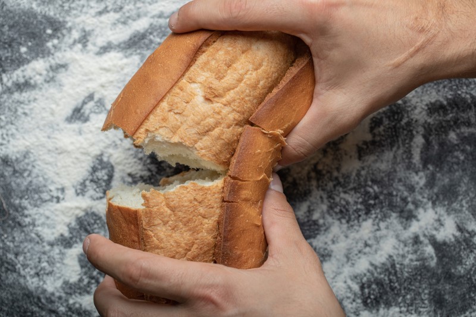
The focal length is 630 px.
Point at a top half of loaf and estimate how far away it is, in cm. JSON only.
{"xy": [212, 94], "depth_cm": 38.4}
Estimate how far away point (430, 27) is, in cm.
41.2
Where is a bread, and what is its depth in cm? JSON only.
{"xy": [210, 135], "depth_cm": 38.6}
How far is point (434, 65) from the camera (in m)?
0.422
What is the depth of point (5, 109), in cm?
49.0
